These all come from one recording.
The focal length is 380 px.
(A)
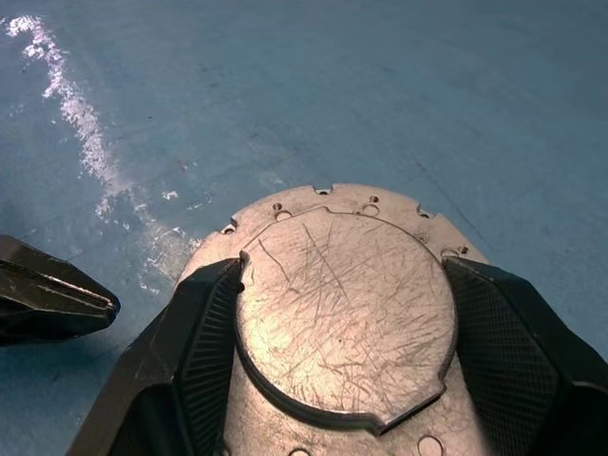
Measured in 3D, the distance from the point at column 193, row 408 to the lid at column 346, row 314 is 1.6 in.
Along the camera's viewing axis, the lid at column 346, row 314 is 3.6 in out.
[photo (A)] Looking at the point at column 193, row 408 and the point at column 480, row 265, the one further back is the point at column 480, row 265.
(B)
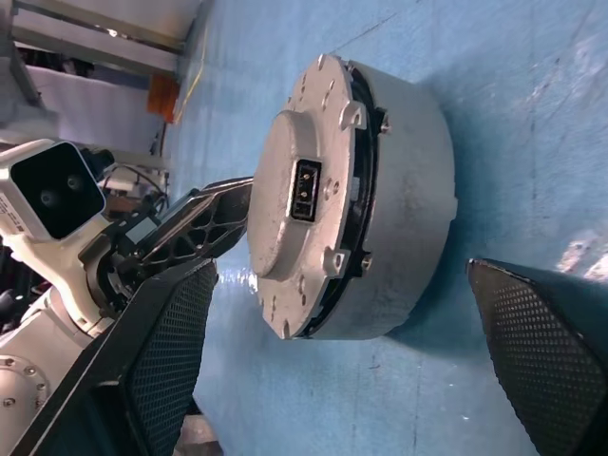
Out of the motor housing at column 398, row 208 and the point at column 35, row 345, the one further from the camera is the point at column 35, row 345.
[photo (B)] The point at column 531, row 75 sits 3.9 in from the camera.
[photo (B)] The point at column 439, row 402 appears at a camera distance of 4.5 in.
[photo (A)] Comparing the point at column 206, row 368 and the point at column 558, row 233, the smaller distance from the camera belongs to the point at column 206, row 368.
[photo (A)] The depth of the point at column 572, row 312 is 5.7 in.
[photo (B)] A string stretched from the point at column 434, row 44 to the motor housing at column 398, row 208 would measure 3.0 in.
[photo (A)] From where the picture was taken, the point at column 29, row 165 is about 7.4 in away.
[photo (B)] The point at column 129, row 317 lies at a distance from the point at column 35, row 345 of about 6.5 in.
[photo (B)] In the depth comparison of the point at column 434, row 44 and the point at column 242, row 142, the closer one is the point at column 434, row 44.
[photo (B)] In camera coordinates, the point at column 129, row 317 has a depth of 2.7 in.
